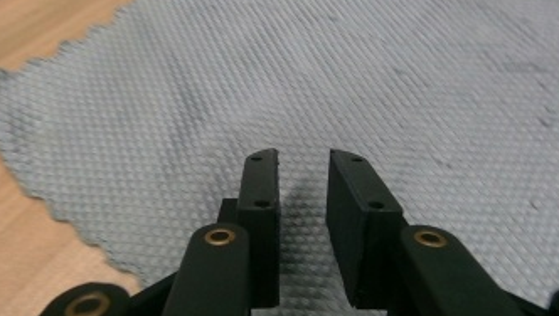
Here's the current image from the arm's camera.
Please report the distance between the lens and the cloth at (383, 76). Roughly 5.8 in.
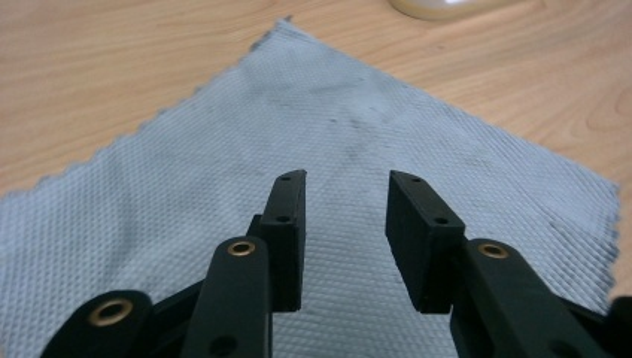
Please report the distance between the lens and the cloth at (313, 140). Roughly 7.7 in.
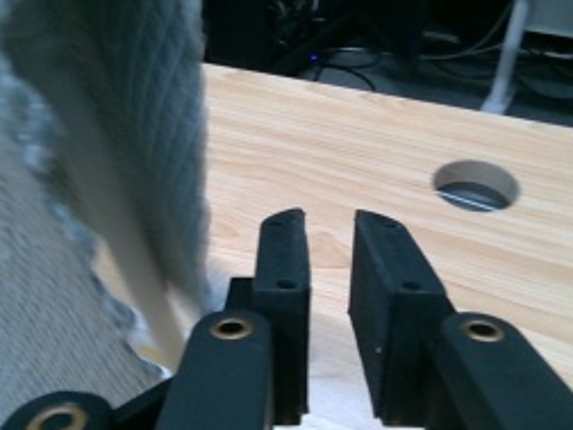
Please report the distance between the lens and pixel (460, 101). Roughly 62.4 in.
